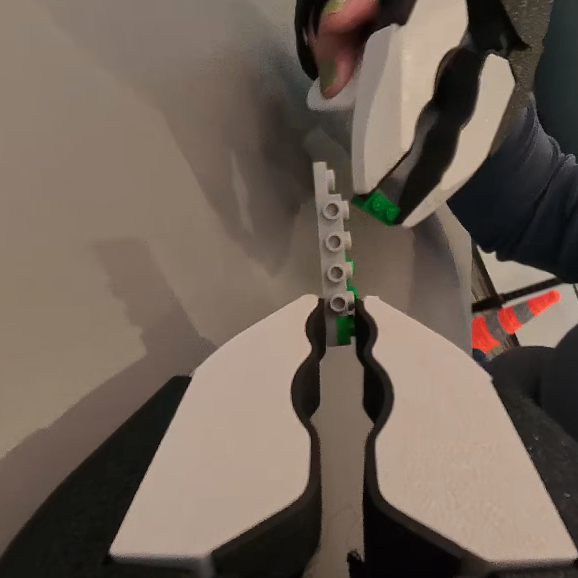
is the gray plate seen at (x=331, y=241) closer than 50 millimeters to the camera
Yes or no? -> no
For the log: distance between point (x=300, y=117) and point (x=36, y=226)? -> A straight line from point (x=300, y=117) to point (x=36, y=226) would be 190 millimeters long.
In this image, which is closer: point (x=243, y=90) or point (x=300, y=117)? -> Between point (x=243, y=90) and point (x=300, y=117), the one that comes first in depth is point (x=243, y=90).
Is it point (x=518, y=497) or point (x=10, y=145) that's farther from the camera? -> Given point (x=518, y=497) and point (x=10, y=145), the farther one from the lens is point (x=10, y=145).
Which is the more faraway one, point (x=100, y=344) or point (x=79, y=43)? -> Of point (x=100, y=344) and point (x=79, y=43), the one sitting further away is point (x=79, y=43).
